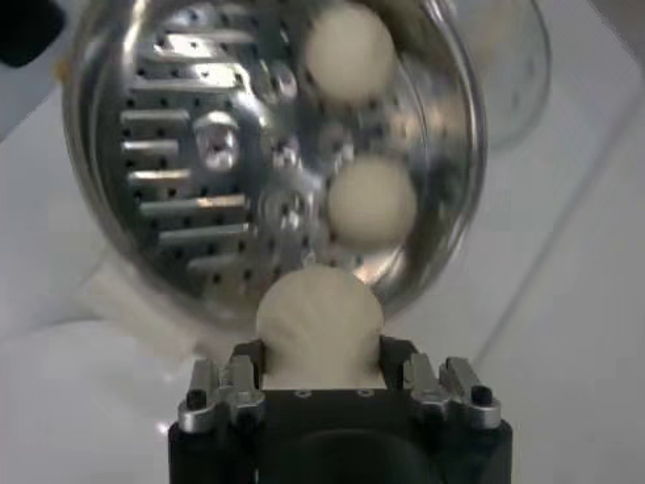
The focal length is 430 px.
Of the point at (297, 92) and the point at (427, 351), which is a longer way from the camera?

From the camera's viewpoint, the farther of the point at (297, 92) and the point at (427, 351) is the point at (427, 351).

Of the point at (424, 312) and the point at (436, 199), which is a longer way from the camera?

From the camera's viewpoint, the farther of the point at (424, 312) and the point at (436, 199) is the point at (424, 312).

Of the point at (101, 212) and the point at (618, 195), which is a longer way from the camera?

From the camera's viewpoint, the farther of the point at (101, 212) and the point at (618, 195) is the point at (618, 195).

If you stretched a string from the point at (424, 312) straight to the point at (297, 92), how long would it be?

The point at (424, 312) and the point at (297, 92) sit about 33.5 cm from each other.

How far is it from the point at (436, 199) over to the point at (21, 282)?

The estimated distance from the point at (21, 282) to the point at (436, 199) is 40.6 cm.

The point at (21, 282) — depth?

The image puts the point at (21, 282) at a depth of 41.6 cm.

